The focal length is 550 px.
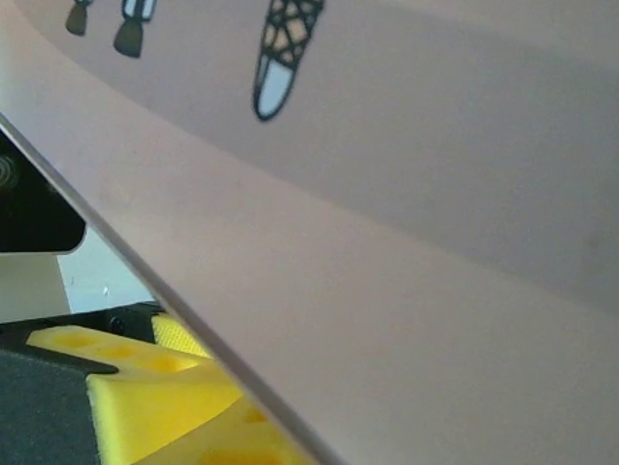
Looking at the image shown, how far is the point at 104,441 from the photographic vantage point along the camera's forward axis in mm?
91

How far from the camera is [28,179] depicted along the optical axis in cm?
14.5

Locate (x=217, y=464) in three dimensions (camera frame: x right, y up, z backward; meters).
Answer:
(-0.012, -0.029, -0.070)

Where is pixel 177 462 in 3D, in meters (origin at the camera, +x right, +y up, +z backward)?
(-0.016, -0.028, -0.068)

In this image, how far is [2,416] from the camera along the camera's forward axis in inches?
4.17

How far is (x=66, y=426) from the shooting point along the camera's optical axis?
96 millimetres

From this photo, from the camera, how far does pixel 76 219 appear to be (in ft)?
0.53

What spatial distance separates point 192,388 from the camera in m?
0.10

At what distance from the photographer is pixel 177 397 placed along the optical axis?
9.5 cm

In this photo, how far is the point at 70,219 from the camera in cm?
16.0

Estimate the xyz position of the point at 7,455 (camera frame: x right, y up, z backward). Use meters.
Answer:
(-0.057, -0.043, -0.105)

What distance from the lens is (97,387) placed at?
9.2 cm
